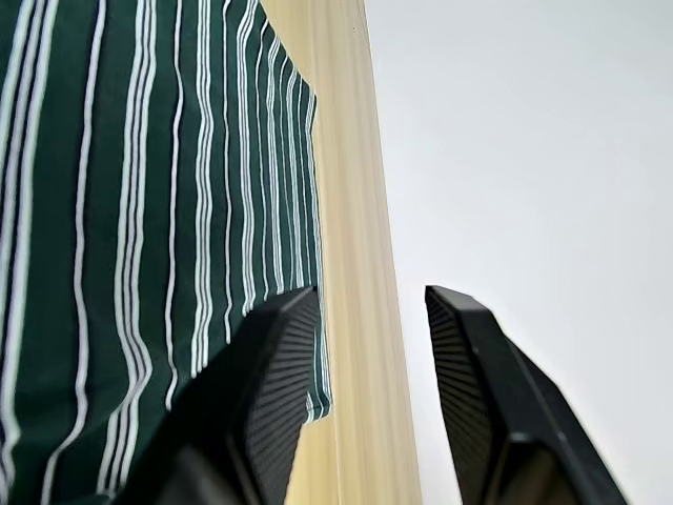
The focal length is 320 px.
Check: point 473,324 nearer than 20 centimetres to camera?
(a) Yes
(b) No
a
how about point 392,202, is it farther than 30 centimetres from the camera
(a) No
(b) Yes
b
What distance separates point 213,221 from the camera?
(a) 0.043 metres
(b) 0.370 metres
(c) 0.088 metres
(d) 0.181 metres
d
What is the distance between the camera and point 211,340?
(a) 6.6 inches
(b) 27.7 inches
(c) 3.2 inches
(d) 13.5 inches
a
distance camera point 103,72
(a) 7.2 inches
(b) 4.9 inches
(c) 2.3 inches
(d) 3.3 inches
b
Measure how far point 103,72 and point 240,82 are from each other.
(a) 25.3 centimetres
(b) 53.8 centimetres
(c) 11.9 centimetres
c
